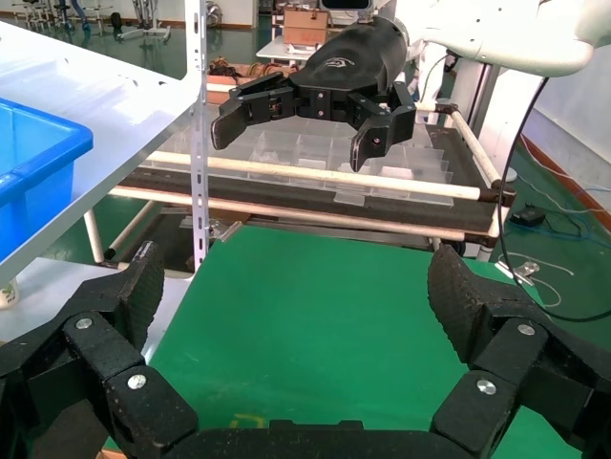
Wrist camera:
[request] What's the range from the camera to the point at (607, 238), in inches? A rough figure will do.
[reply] About 103 in.
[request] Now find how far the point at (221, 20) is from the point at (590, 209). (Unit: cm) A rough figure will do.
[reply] About 451 cm.
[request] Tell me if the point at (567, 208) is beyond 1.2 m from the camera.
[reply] Yes.
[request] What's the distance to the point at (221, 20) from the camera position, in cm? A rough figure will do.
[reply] About 518 cm.
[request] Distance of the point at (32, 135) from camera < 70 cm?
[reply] Yes.
